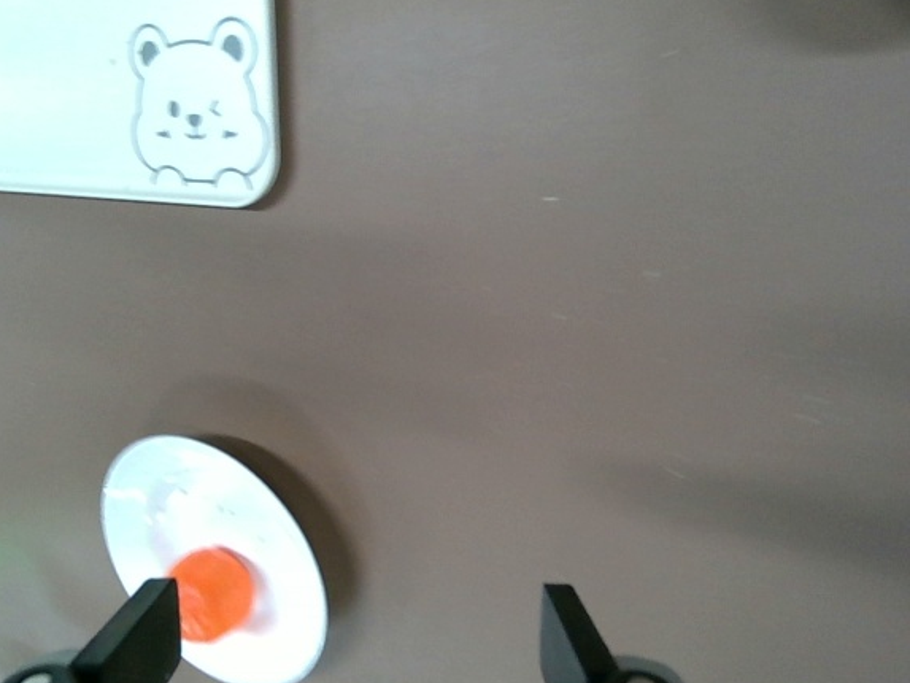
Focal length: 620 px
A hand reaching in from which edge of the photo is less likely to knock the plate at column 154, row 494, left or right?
Right.
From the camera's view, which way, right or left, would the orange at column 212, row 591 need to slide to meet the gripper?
Right.
